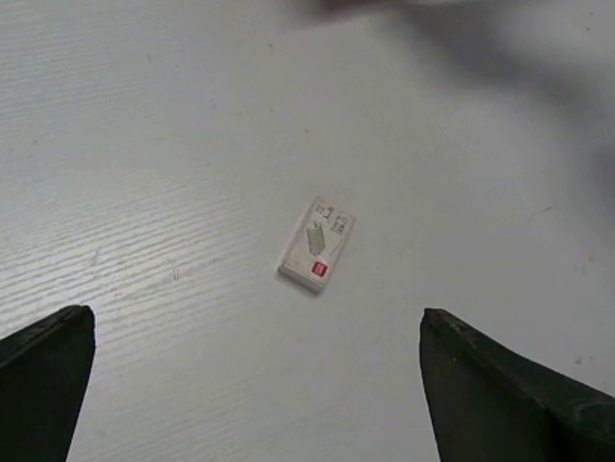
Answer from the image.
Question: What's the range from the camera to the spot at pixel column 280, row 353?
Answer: 35.6 cm

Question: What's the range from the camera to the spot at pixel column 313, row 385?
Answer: 35.7 cm

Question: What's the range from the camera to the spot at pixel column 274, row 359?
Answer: 35.4 cm

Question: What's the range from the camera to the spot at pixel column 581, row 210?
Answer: 48.7 cm

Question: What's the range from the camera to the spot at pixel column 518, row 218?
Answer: 46.0 cm

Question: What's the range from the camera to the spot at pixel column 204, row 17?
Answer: 41.8 cm

